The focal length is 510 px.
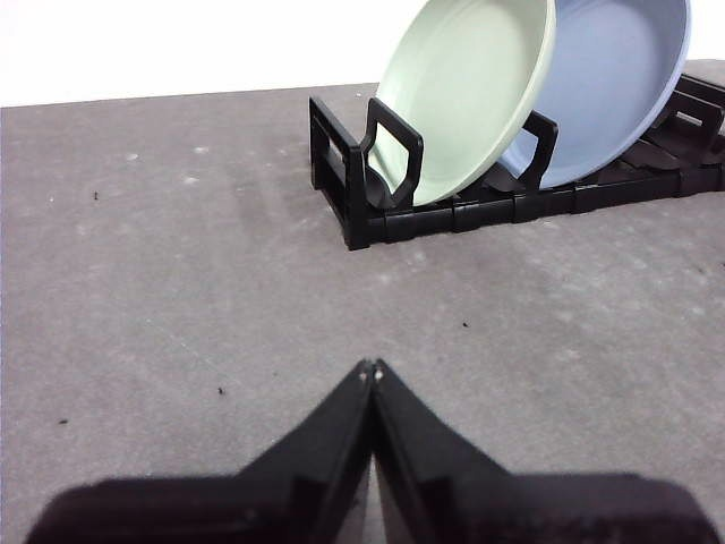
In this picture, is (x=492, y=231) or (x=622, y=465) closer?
(x=622, y=465)

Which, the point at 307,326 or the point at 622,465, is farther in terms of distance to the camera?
the point at 307,326

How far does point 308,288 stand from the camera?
342 millimetres

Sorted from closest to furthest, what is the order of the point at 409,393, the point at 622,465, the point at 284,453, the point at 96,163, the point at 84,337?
1. the point at 284,453
2. the point at 409,393
3. the point at 622,465
4. the point at 84,337
5. the point at 96,163

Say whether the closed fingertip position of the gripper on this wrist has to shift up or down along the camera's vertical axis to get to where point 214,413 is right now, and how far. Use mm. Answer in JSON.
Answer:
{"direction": "down", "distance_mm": 43}

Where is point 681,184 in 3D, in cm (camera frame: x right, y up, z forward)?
(27.7, 8.0, 46.2)

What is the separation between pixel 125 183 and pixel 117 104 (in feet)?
0.731

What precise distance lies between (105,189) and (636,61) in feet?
1.464

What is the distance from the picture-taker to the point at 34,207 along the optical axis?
41.3 cm

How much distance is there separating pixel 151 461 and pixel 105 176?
321 mm

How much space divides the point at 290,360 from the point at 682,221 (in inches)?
13.79

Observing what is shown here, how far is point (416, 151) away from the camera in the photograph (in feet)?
1.209

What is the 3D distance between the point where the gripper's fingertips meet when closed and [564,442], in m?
0.158

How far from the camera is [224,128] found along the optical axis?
0.572 meters

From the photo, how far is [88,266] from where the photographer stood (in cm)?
35.0

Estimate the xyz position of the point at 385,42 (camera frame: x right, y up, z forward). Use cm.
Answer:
(2.1, 32.7, 73.2)

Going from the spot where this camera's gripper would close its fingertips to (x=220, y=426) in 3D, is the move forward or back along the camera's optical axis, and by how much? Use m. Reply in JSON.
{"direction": "forward", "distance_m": 0.116}

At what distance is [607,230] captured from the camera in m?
0.417

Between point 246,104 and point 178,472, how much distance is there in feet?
1.679

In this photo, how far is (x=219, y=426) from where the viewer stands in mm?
249

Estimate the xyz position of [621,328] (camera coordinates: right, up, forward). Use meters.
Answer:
(0.154, -0.034, 0.318)

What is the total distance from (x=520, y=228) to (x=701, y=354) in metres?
0.159

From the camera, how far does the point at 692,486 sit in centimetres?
23.1

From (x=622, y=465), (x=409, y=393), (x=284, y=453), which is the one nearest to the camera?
(x=284, y=453)

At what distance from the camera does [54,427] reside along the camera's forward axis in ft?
0.806

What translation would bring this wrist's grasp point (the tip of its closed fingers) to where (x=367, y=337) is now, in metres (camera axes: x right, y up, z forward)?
(-0.002, -0.011, 0.172)

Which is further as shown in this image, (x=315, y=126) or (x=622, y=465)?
(x=315, y=126)
